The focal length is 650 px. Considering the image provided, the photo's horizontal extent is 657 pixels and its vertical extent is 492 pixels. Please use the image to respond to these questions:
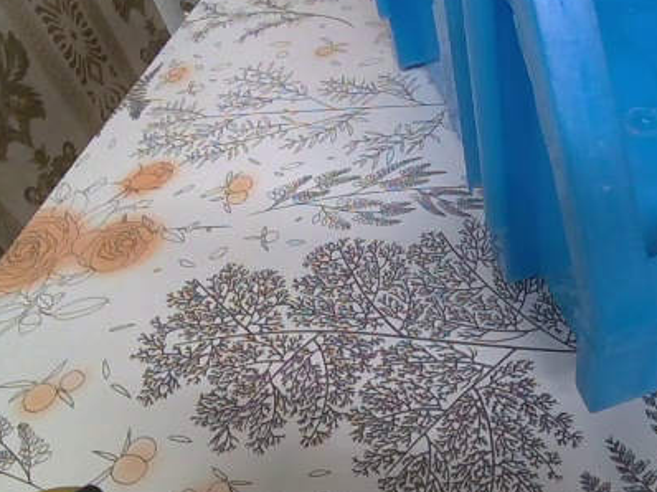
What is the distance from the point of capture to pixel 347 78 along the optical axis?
0.306m

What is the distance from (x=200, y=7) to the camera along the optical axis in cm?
39.9

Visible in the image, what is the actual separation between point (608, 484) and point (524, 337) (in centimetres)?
4.9

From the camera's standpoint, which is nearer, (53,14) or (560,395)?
(560,395)

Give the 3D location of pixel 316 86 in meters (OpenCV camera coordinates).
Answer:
(-0.005, -0.074, 0.308)

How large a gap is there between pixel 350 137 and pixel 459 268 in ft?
0.292

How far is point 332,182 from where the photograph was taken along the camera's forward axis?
257 mm

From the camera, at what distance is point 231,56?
34.8 cm

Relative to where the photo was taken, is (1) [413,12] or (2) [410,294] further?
(1) [413,12]

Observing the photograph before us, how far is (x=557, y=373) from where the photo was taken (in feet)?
0.573

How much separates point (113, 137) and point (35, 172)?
8.3cm

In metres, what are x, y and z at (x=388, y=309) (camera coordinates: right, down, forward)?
(0.020, 0.021, 0.207)

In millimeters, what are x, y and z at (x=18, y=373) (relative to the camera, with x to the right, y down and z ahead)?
(-104, 44, 230)

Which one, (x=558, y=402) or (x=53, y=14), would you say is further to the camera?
(x=53, y=14)

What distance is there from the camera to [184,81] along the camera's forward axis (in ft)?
1.121

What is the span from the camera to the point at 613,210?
0.111 meters

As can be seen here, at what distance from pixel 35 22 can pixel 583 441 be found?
361 millimetres

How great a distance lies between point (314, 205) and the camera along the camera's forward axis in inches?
9.87

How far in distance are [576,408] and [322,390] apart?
74mm

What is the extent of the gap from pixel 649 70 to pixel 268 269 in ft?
0.568

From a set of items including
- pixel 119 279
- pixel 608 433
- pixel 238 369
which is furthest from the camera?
pixel 119 279

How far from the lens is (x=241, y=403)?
197 millimetres

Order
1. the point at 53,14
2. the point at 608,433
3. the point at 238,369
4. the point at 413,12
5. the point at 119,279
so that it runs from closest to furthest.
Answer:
the point at 608,433 < the point at 238,369 < the point at 119,279 < the point at 413,12 < the point at 53,14
